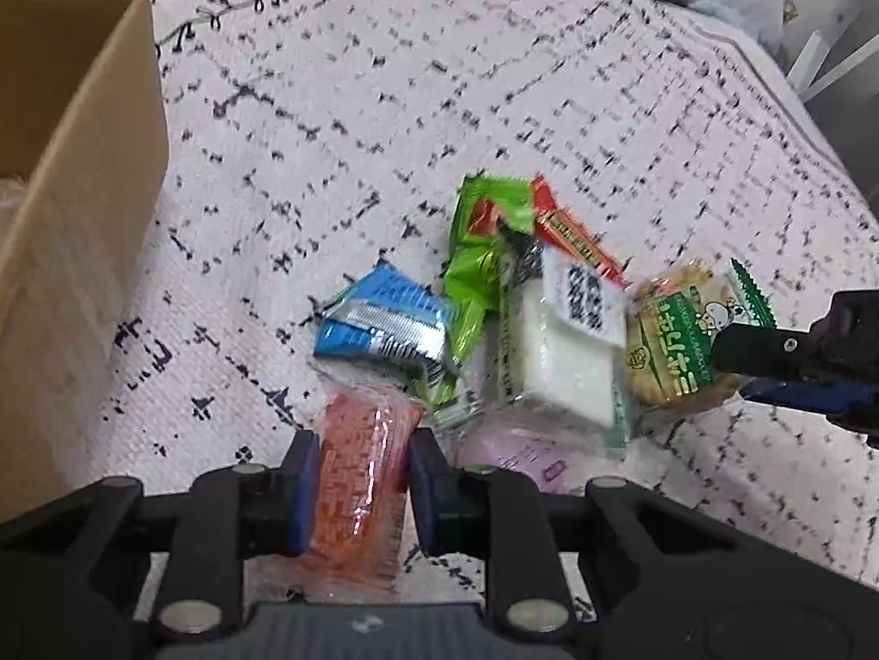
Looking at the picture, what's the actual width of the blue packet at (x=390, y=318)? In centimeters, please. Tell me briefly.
Probably around 4.4 cm.

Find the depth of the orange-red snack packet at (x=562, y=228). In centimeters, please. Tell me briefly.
I'd estimate 25.5 cm.

